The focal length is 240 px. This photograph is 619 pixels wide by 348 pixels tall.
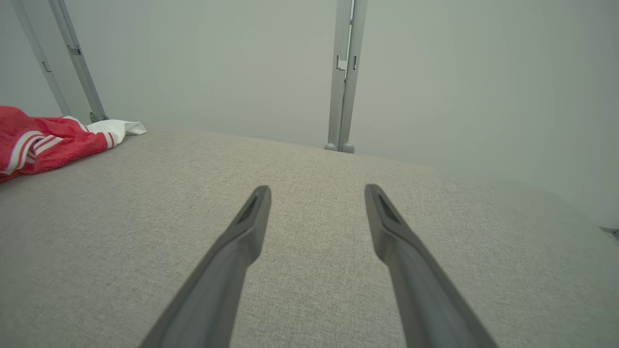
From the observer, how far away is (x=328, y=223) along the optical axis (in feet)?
0.89

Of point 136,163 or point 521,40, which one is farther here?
point 521,40

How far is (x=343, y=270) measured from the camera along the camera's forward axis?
22.2 cm

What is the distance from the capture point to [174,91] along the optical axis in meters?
0.82

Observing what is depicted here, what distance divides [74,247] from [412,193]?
40.2cm

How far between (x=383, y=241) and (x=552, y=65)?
30.08 inches

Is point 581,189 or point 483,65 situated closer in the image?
point 483,65

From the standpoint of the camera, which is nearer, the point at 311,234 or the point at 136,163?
the point at 311,234

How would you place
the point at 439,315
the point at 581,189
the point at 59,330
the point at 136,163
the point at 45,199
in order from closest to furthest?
the point at 439,315
the point at 59,330
the point at 45,199
the point at 136,163
the point at 581,189

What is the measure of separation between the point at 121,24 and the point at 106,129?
21.80 inches

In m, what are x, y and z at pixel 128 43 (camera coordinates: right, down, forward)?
(-0.607, -0.431, 0.772)

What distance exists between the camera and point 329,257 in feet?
0.77

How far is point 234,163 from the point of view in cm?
38.1

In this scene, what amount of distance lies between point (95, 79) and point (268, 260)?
3.645 ft

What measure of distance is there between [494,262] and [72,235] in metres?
0.45

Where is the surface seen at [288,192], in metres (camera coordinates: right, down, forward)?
(-0.029, 0.026, 0.317)

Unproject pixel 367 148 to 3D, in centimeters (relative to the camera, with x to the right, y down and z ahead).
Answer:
(18.2, -7.7, 76.5)

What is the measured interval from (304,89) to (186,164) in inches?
17.57

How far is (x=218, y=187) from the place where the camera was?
1.053ft

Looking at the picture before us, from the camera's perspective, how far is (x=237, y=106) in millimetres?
787

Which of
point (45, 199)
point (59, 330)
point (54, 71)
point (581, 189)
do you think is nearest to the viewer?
point (59, 330)

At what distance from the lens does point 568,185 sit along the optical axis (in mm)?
656

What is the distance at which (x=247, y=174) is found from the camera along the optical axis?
350mm
